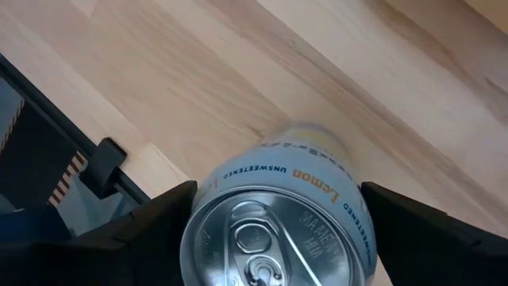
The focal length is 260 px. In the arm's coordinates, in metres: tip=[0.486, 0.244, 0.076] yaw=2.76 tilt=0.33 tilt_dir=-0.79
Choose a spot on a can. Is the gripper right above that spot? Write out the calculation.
Can: pixel (279, 229)
Spot straight below the gripper: (278, 188)
Offset right in the image ~ 0.007 m
Offset up in the image ~ 0.002 m
Image right, in the arm's axes = (cos(yaw), sin(yaw)) = (cos(2.76), sin(2.76)) = (-0.928, 0.372)
Image up, in the arm's axes = (-sin(yaw), cos(yaw)) = (-0.372, -0.928)
Move = offset right * image right + offset up * image up = 0.007 * (-0.928, 0.372) + 0.002 * (-0.372, -0.928) = (-0.007, 0.001) m
Target = tip + move = (0.486, 0.244) + (-0.007, 0.001) = (0.479, 0.245) m
Length of the move = sqrt((-0.007)**2 + 0.001**2) = 0.007 m
Lined up (within 0.02 m)? 0.007 < 0.02, so yes
